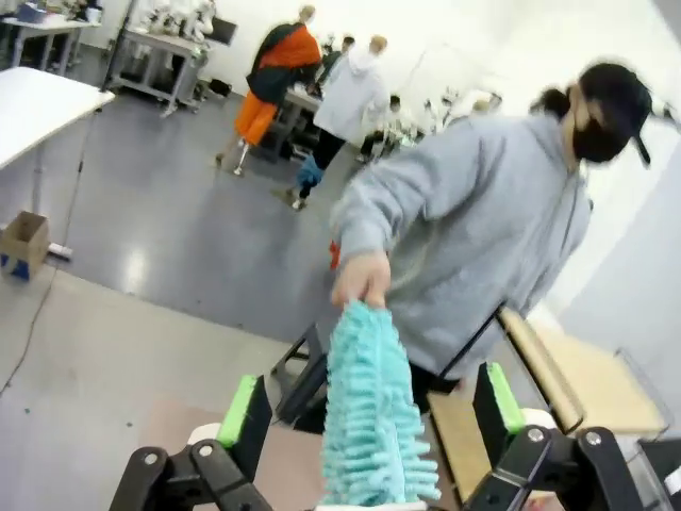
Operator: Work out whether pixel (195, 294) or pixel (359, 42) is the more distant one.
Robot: pixel (359, 42)
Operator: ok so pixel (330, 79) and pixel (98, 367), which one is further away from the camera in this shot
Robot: pixel (330, 79)
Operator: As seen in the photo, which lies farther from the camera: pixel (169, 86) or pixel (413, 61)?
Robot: pixel (413, 61)
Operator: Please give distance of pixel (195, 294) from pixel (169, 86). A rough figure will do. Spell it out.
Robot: ten feet
